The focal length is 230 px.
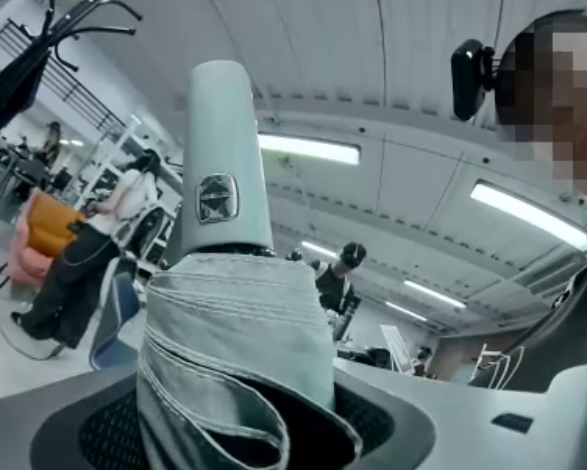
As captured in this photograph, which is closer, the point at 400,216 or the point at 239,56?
the point at 239,56

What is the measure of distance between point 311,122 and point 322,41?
98.6 centimetres

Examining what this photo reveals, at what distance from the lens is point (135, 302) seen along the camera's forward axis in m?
1.11

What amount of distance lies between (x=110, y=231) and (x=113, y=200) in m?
0.21

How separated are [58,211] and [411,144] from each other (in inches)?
136.08

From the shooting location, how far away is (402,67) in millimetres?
1634

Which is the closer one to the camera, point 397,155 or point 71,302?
point 71,302

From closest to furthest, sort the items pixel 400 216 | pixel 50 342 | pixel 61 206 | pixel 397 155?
pixel 50 342, pixel 61 206, pixel 397 155, pixel 400 216

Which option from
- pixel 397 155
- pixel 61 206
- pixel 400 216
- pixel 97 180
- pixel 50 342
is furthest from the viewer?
pixel 400 216

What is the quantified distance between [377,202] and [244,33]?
2.76 metres

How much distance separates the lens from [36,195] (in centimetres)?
130.1

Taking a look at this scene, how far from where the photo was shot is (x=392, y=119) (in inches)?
78.44

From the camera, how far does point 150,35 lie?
6.446 ft

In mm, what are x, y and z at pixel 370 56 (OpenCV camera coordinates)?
(670, -1387, 1649)

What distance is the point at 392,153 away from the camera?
253.2cm

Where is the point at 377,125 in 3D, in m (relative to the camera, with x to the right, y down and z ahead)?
(0.795, -0.993, 2.101)

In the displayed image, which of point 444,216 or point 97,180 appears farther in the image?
point 444,216

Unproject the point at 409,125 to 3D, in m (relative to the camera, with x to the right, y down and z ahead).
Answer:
(1.030, -0.927, 1.934)

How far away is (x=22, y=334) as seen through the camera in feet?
2.88

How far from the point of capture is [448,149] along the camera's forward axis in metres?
2.10

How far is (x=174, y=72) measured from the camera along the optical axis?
8.291 ft

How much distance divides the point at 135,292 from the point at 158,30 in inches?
112.14

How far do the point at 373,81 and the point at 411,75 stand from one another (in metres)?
0.32
